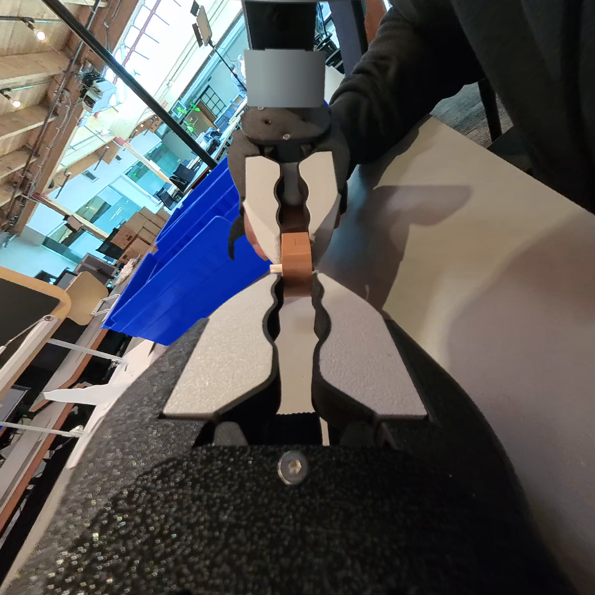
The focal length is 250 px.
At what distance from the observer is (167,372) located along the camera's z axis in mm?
72

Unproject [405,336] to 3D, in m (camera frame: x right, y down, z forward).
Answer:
(0.037, 0.014, 0.087)

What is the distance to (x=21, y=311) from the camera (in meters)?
0.461

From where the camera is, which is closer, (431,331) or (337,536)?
(337,536)

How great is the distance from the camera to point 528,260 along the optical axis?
0.483ft

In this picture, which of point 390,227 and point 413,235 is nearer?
point 413,235

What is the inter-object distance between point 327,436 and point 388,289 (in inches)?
4.66

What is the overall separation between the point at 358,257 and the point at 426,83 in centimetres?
23.1

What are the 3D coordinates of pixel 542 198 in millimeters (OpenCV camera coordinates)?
(158, -64, 162)

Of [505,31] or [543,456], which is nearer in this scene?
[543,456]

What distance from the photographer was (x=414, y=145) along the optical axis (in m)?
0.290

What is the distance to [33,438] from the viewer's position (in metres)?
1.360

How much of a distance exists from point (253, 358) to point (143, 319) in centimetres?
38.5

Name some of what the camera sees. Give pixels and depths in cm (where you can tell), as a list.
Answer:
- white table [482,306]: 15.0 cm
- block [296,261]: 13.2 cm
- short white peg [276,267]

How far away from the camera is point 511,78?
0.568 feet

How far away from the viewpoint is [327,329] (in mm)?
90

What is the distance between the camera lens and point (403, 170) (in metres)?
0.278

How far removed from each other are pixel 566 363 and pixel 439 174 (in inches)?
7.53
